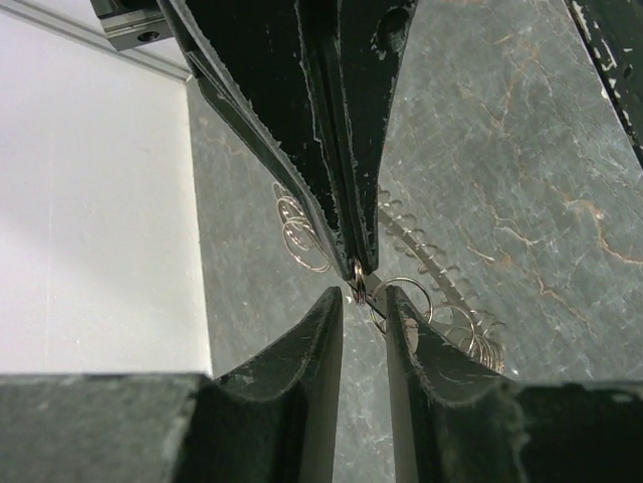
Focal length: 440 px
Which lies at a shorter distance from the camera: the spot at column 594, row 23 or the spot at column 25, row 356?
The spot at column 594, row 23

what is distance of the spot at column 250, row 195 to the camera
Approx. 74.9cm

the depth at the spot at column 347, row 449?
Approx. 52.0cm

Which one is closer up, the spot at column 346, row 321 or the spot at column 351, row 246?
The spot at column 351, row 246

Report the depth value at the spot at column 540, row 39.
Approx. 40.6cm

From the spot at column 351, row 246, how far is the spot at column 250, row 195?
Approx. 63.8cm

